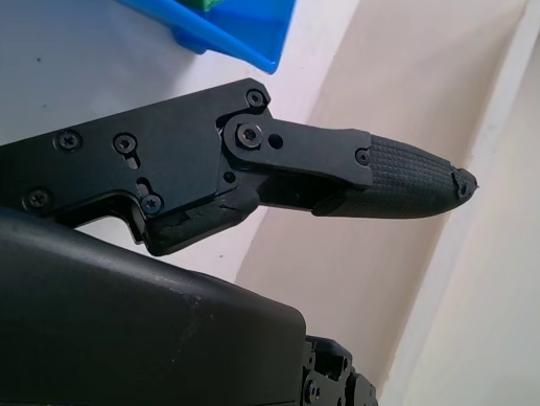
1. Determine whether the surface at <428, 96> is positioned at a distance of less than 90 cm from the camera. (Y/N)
Y
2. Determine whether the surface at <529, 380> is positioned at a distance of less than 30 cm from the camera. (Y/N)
N
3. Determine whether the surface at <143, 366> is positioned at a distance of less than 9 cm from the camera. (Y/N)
Y
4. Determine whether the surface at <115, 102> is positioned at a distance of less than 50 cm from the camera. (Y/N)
Y
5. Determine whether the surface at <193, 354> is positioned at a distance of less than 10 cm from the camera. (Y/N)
Y
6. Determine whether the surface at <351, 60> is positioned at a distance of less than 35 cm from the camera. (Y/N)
N
